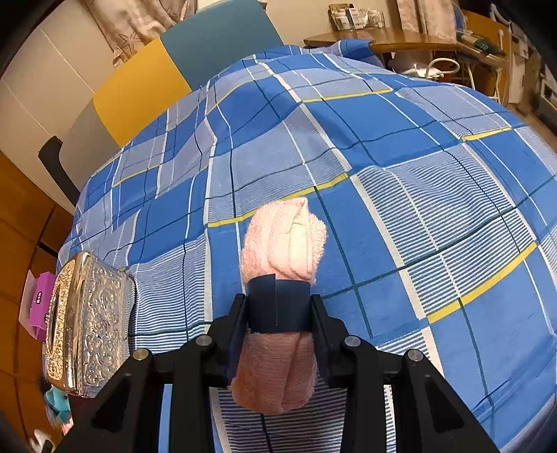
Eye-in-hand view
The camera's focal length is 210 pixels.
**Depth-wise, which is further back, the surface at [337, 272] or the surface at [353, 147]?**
surface at [353, 147]

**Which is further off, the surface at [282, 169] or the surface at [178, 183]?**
surface at [178, 183]

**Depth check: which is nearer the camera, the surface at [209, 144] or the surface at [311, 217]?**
surface at [311, 217]

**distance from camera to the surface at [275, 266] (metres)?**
0.110

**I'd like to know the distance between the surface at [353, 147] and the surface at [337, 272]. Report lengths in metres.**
0.154

